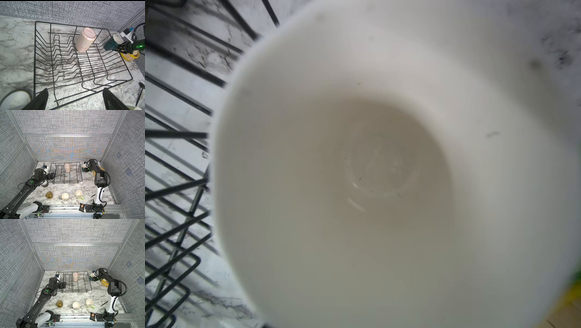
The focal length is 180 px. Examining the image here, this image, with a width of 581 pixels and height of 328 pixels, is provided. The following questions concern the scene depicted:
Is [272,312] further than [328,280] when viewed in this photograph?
No

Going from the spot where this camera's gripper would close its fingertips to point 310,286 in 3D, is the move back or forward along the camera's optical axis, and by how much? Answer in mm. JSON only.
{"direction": "back", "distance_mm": 20}

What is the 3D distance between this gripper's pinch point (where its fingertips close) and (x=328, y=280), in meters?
0.034

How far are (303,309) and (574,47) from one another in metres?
0.234

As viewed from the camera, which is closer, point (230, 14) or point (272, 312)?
point (272, 312)

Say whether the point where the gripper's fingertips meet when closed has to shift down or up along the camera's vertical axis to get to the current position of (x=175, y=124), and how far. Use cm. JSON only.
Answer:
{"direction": "up", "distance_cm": 8.2}

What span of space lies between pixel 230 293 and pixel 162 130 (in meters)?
0.154

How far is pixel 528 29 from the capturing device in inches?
5.51

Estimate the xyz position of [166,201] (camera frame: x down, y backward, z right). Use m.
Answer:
(0.033, -0.169, -0.184)

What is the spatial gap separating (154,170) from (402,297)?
0.783 feet

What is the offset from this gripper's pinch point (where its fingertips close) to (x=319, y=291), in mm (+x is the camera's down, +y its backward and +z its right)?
(21, -12, -25)

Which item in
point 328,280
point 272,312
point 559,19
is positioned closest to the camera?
point 272,312

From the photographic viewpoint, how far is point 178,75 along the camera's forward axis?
167mm

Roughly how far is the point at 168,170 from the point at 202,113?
0.194ft

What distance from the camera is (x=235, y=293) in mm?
165

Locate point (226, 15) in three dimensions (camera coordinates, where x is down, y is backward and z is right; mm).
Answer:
(-126, -161, -125)

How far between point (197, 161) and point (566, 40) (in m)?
0.317

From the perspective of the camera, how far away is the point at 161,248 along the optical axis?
17.1 centimetres

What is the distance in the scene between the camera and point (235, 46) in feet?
0.525

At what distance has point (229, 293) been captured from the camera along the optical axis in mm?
165

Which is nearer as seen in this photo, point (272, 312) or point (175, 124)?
point (272, 312)

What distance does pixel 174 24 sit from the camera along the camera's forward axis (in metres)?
0.167

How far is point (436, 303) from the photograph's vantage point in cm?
10.9

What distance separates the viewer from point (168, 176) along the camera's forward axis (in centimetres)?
16.9

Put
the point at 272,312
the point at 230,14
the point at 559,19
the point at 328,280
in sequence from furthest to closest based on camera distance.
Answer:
1. the point at 230,14
2. the point at 559,19
3. the point at 328,280
4. the point at 272,312

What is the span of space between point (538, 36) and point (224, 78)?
0.858 feet

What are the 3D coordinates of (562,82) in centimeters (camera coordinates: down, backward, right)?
(-5.7, -13.8, 14.9)
